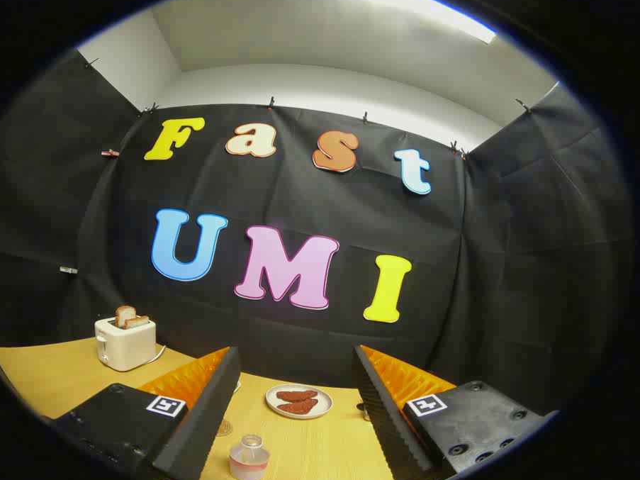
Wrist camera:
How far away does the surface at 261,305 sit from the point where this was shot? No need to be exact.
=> Approx. 76cm
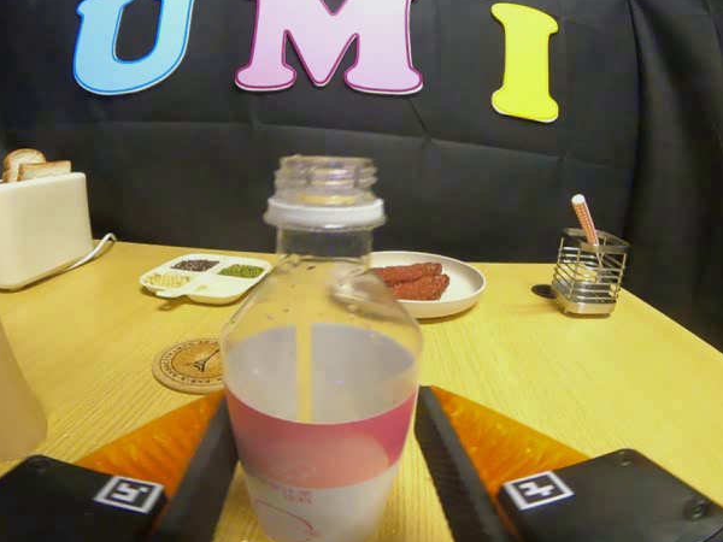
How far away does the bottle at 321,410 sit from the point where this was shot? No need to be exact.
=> Approx. 10cm
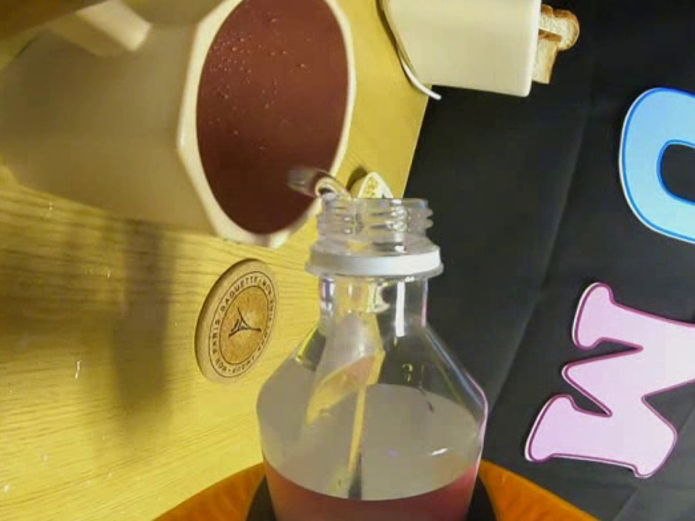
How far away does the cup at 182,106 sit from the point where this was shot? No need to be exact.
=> Approx. 6cm
